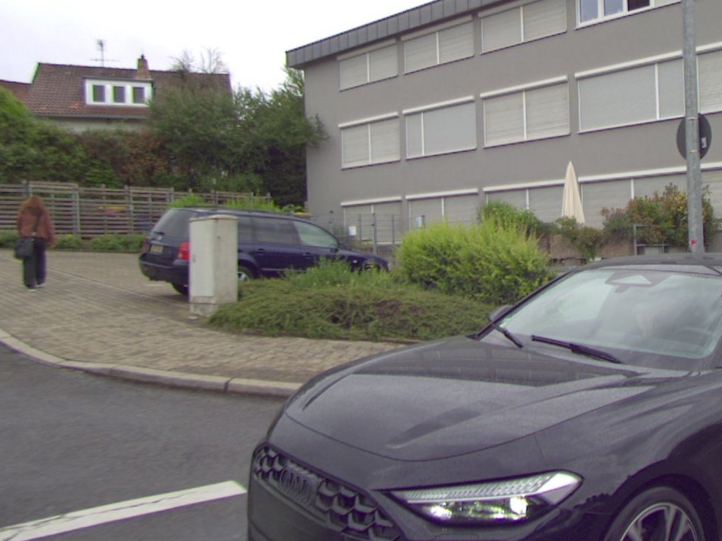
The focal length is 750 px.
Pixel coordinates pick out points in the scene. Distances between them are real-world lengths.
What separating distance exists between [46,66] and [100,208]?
21.3 meters

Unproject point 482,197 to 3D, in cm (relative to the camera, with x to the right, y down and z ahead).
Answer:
(433, -247, 2596)

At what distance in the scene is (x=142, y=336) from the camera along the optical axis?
31.2 ft

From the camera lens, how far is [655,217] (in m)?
17.1

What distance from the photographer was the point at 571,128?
2293cm

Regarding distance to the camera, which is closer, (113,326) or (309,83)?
(113,326)

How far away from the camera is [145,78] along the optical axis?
41833mm

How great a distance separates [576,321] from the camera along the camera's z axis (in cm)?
453

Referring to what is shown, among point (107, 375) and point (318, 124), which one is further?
point (318, 124)

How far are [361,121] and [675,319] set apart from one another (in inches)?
1069

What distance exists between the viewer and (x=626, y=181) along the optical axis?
70.9ft

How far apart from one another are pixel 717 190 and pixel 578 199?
3.88 m

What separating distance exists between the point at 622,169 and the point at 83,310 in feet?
51.9

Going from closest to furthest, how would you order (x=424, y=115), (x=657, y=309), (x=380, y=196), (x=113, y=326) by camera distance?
(x=657, y=309)
(x=113, y=326)
(x=424, y=115)
(x=380, y=196)

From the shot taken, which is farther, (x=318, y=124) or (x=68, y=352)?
(x=318, y=124)

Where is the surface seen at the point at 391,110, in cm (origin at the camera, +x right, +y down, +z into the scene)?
(126, -609, 2944)

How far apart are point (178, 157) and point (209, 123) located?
195 cm

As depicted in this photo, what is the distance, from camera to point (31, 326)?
407 inches

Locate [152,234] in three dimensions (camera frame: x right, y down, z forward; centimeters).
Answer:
(-322, -57, 1246)

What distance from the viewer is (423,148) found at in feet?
92.5

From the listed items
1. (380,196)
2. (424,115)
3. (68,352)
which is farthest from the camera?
(380,196)

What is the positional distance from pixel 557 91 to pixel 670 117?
4.17m

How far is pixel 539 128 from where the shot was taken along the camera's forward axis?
24.0 meters
